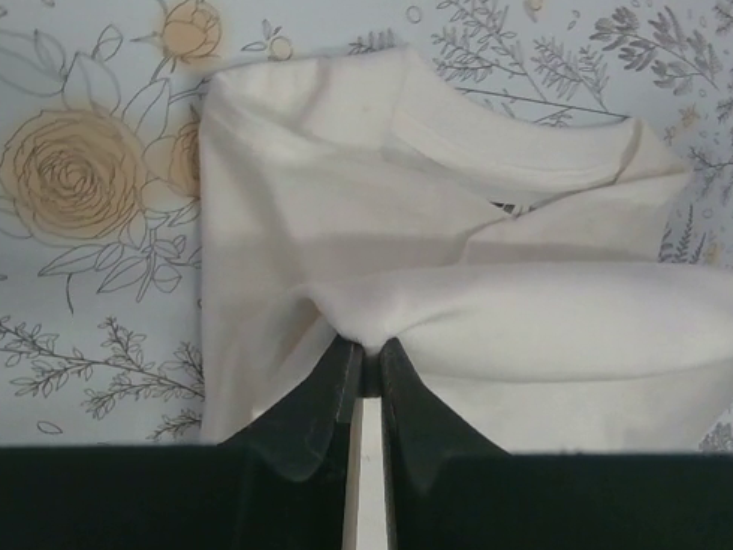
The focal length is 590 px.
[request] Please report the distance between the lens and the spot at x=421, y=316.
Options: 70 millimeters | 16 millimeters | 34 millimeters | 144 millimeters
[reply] 144 millimeters
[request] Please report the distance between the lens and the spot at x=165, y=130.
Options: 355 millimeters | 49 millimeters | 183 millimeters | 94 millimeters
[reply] 183 millimeters
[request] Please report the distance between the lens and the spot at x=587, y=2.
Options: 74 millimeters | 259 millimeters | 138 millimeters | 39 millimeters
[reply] 259 millimeters
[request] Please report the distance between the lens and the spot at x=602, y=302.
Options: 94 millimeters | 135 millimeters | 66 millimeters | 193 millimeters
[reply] 193 millimeters
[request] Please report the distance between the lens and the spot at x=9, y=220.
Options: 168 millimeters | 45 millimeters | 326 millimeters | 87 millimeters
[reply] 168 millimeters
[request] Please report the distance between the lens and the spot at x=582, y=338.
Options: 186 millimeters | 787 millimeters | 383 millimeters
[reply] 186 millimeters
